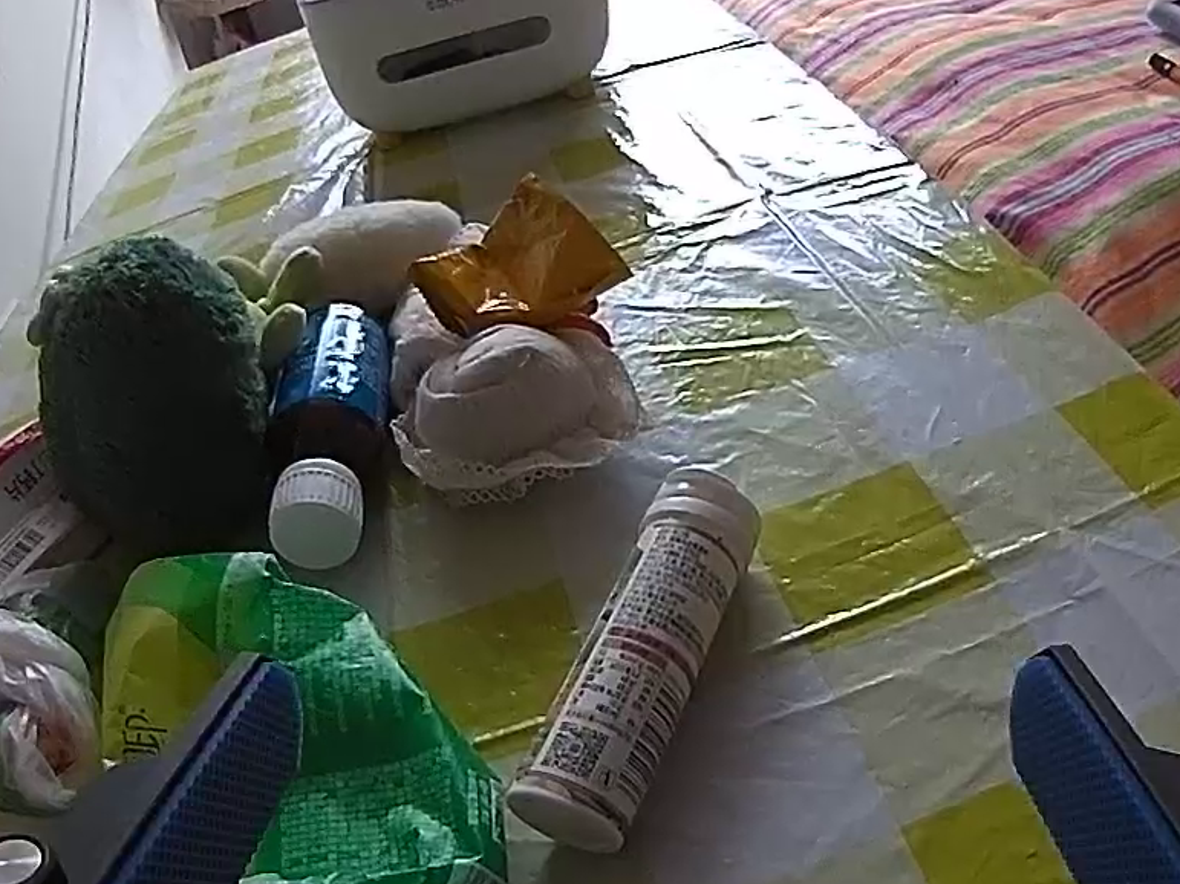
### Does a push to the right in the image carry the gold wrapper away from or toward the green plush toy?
away from

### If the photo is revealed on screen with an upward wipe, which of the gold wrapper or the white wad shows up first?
the white wad

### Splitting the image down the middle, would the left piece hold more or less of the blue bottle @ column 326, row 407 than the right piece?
more

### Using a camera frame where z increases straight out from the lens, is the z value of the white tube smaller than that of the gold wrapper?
yes

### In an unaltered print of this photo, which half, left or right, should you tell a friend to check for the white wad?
left

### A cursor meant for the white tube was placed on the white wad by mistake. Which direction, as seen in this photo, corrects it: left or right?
right

